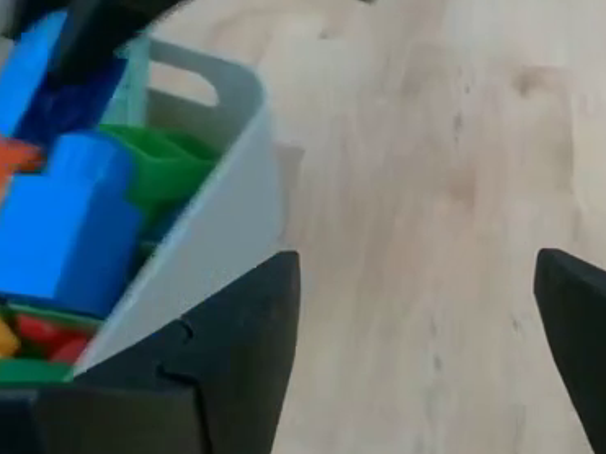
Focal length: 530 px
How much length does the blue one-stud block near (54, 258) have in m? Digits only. 0.058
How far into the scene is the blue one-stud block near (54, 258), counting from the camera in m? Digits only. 0.160
